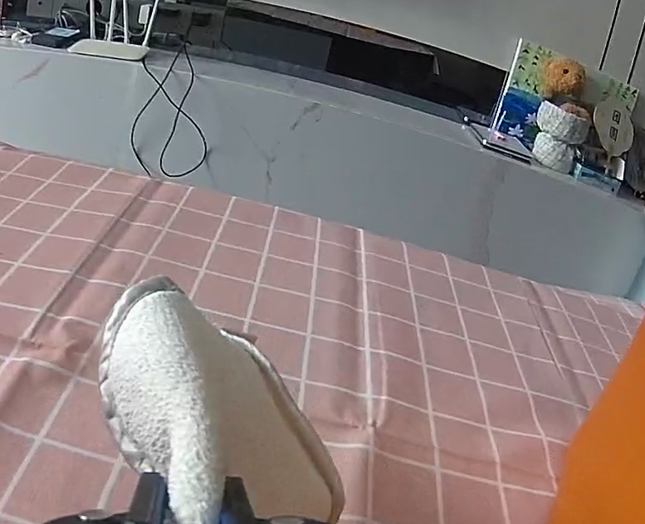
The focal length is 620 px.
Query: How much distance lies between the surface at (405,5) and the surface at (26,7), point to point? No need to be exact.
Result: 1.1 metres
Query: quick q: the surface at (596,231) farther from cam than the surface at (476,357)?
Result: yep
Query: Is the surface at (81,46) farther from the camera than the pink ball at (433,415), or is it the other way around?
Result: I'd need a view that shows the pink ball, and this one doesn't.
